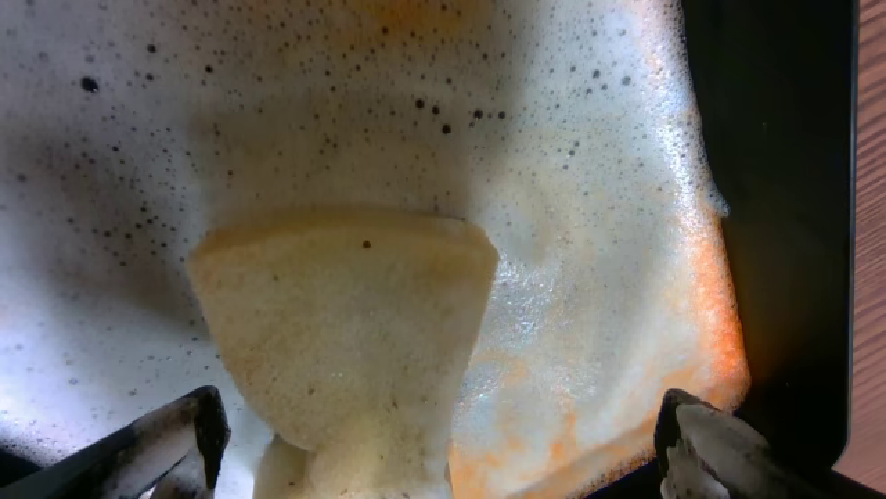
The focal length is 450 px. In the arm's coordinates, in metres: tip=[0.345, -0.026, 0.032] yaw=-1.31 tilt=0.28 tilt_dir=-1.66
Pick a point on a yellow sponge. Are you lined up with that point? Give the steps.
Yellow sponge: at (346, 333)
Where the gripper would land: (436, 408)
Offset right in the picture ≈ -0.017 m
Offset up in the picture ≈ 0.022 m
Picture right, in the arm's axes = (cos(yaw), sin(yaw)) = (cos(-1.31), sin(-1.31)) = (0.258, -0.966)
Picture up, in the arm's axes = (-sin(yaw), cos(yaw)) = (0.966, 0.258)
Move = offset right · picture right + offset up · picture up = -0.017 · (0.258, -0.966) + 0.022 · (0.966, 0.258) = (0.017, 0.022) m
Target = tip + move = (0.345, -0.026) + (0.017, 0.022) = (0.362, -0.004) m
Length of the move = √(0.017² + 0.022²) = 0.028 m
Lined up (within 0.02 m)? 0.028 ≥ 0.02, so no
